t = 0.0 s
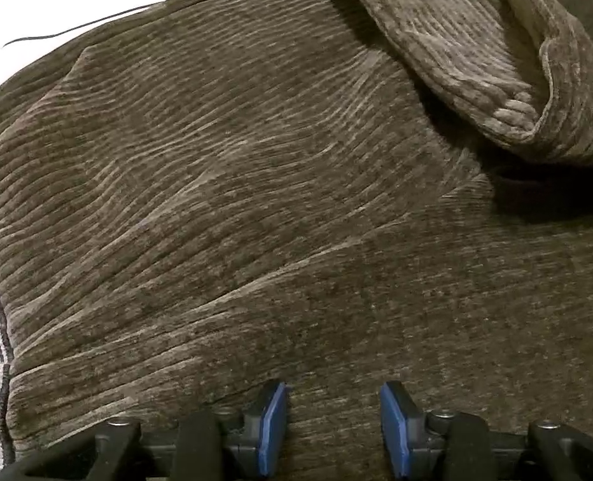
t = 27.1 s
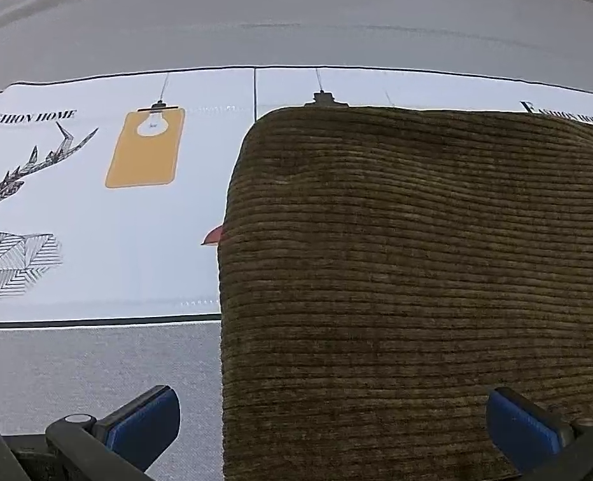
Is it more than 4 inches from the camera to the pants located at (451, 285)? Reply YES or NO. YES
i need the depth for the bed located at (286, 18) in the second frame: 23.6 inches
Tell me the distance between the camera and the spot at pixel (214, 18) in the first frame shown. 7.8 inches
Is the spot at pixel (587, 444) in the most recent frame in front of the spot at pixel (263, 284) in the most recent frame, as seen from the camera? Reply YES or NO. YES
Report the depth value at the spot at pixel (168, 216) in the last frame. 13.7 inches
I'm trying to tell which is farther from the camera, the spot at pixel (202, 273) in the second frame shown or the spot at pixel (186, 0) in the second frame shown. The spot at pixel (186, 0) in the second frame shown
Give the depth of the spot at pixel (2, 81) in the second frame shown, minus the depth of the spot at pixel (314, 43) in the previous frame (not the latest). 12.1 inches
